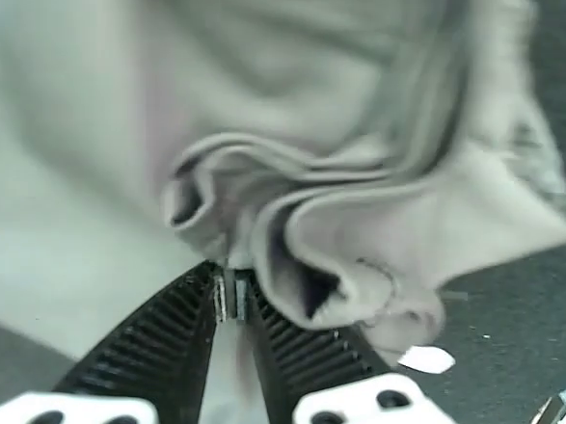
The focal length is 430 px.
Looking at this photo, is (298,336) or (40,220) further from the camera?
(40,220)

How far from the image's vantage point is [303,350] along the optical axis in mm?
106

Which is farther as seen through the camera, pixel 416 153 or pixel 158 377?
pixel 416 153

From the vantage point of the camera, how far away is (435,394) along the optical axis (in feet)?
0.593

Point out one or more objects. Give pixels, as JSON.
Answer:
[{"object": "white tag", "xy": [426, 359]}]

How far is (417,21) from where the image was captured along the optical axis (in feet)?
0.430

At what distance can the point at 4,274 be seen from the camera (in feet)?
0.558

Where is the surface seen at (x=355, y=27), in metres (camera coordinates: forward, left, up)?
(0.131, -0.022, 0.056)

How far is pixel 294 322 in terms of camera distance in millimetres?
115

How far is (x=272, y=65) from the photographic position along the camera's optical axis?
0.446 ft

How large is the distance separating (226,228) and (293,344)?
54mm

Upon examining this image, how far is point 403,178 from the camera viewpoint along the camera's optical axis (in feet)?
0.473

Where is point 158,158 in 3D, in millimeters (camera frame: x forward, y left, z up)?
(143, 41, 18)

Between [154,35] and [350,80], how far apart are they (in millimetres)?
61

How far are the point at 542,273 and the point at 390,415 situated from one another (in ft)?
0.339

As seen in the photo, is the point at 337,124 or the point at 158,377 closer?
the point at 158,377

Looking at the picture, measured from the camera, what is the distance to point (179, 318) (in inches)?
4.58
